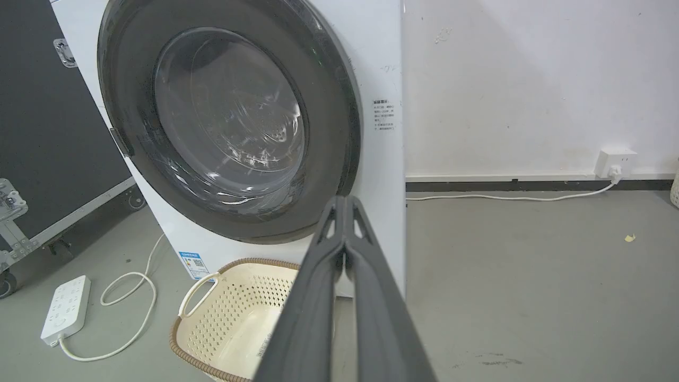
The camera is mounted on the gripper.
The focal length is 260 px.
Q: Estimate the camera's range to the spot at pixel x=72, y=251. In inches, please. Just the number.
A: 39.7
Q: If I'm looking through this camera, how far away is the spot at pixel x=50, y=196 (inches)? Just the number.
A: 34.7
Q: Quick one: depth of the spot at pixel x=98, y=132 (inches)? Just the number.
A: 41.1
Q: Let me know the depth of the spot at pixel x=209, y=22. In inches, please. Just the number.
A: 14.5
